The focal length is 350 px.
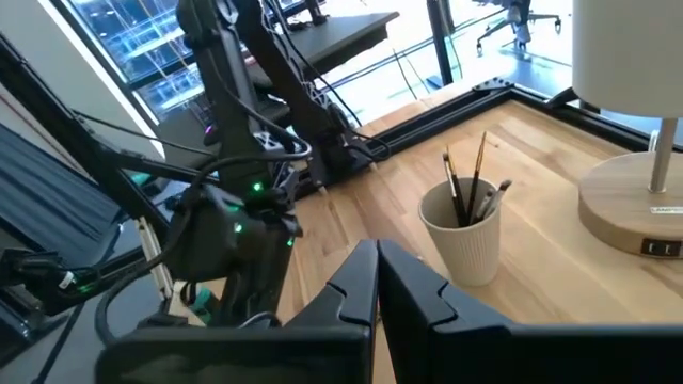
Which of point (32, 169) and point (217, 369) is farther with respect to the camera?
point (32, 169)

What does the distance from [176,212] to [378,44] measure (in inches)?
35.96

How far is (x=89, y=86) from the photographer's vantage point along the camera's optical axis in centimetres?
293.5

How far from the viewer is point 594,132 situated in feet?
1.702

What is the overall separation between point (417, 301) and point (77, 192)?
11.159ft

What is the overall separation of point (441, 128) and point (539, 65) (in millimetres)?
2337

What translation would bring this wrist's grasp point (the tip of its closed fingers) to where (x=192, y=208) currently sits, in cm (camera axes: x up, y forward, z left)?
(0.5, 17.0, 13.7)

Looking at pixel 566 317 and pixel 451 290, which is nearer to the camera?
pixel 451 290

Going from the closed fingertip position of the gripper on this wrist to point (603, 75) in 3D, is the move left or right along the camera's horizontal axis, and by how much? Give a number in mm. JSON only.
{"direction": "right", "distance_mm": 198}

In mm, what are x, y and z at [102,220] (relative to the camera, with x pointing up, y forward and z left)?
(-234, 2786, 2002)

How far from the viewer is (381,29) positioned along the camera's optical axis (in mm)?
1025

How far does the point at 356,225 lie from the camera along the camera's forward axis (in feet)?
1.821

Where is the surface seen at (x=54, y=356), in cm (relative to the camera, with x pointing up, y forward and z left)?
(-91.4, 188.5, 162.1)

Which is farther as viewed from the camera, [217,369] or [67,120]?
[67,120]

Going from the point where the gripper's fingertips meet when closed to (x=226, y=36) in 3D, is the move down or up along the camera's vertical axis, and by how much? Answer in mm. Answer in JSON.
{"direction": "up", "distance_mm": 178}

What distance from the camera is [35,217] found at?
2244 mm

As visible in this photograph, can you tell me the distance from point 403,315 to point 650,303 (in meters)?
0.372

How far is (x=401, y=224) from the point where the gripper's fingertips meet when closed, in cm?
41.9

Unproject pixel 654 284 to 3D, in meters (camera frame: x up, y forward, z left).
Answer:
(-0.090, 0.329, -0.296)

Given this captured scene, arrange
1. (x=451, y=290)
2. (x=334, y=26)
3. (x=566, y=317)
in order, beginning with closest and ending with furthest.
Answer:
(x=451, y=290)
(x=566, y=317)
(x=334, y=26)

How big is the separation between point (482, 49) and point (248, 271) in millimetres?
3417

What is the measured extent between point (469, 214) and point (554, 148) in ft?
0.820

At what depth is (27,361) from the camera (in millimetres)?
1946

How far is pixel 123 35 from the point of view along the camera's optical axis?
3.009m

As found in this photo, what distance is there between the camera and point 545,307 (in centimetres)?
34.9

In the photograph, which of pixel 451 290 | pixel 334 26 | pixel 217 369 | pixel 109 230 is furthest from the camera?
pixel 109 230

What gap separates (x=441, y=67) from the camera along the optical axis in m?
2.633
